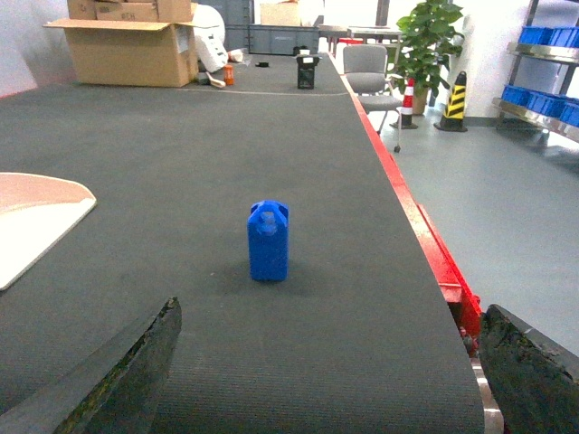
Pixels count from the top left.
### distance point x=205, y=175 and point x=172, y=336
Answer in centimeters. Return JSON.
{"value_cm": 68.4}

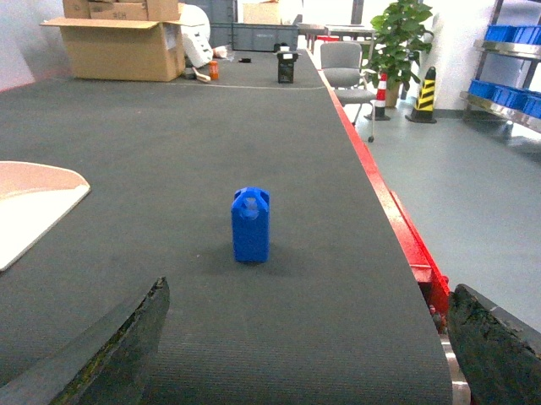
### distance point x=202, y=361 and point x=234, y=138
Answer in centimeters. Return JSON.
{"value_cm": 66.7}

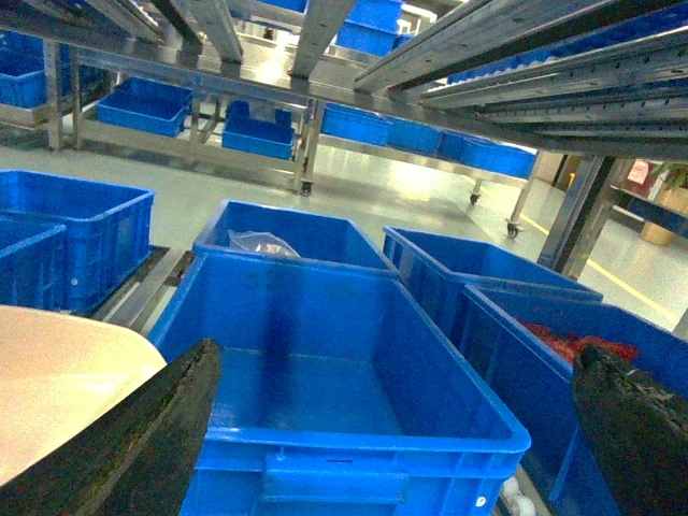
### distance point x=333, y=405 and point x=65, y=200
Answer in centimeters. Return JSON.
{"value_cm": 83.9}

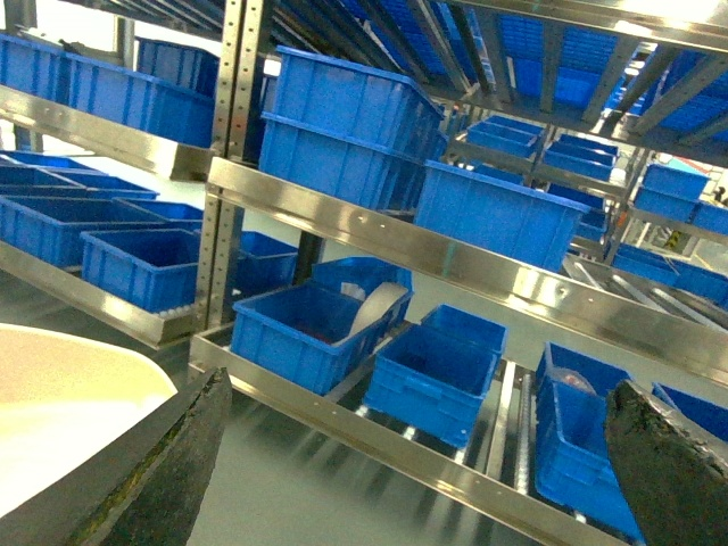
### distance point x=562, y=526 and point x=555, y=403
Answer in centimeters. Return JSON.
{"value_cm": 35.5}

